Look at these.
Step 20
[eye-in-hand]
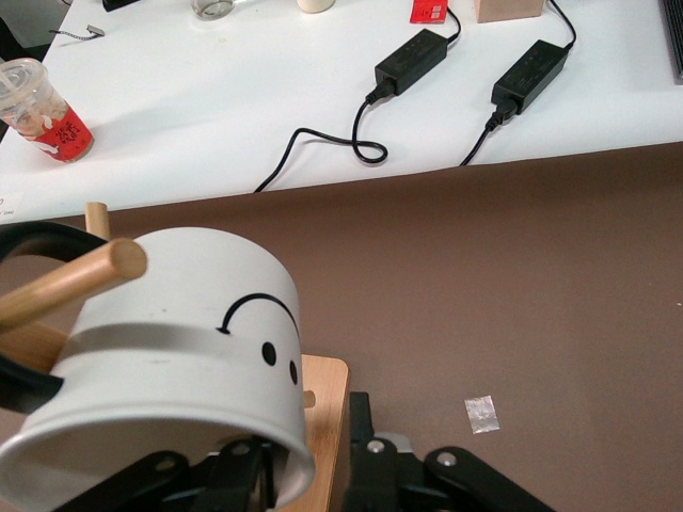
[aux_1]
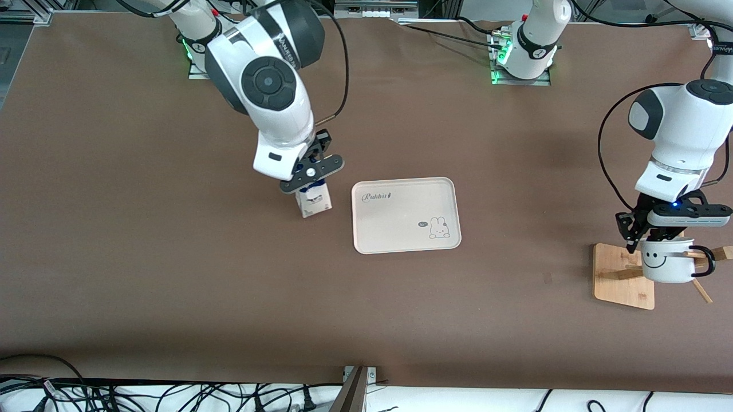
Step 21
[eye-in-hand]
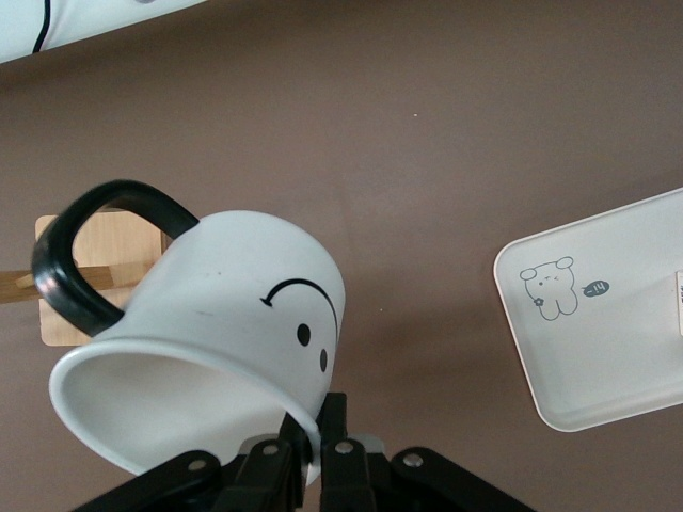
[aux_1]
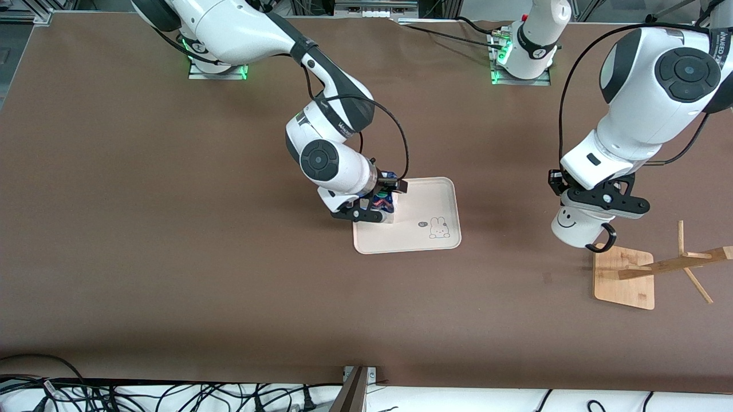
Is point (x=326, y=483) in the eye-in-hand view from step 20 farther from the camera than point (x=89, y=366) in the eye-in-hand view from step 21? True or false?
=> true
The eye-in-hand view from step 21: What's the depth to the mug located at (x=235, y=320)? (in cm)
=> ~12.9 centimeters
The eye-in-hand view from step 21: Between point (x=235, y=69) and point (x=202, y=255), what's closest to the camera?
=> point (x=202, y=255)
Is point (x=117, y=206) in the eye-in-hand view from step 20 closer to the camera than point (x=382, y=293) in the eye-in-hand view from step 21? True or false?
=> false
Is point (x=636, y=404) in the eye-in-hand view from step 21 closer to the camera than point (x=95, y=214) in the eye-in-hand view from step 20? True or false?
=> false
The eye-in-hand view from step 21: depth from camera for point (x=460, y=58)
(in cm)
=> ~46.2 centimeters
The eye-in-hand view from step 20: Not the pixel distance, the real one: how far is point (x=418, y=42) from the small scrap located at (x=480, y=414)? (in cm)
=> ~51.0 centimeters
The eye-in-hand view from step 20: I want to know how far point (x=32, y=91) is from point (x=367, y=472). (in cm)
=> ~67.7 centimeters
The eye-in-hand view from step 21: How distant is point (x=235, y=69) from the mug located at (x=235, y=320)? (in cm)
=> ~44.4 centimeters
